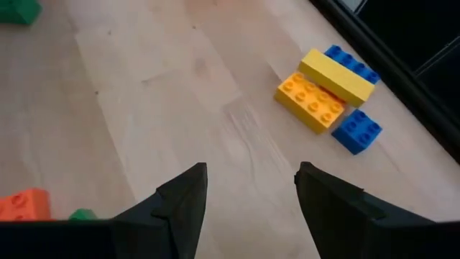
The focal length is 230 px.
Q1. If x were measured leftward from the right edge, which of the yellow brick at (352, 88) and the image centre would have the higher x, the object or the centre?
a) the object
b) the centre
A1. b

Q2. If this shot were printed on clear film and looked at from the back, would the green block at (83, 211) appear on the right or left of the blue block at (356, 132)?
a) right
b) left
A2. a

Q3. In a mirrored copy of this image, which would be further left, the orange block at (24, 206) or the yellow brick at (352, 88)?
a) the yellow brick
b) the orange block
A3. a

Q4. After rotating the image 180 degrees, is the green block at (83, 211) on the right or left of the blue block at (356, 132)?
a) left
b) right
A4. b

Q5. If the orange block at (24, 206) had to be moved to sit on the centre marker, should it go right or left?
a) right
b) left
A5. a

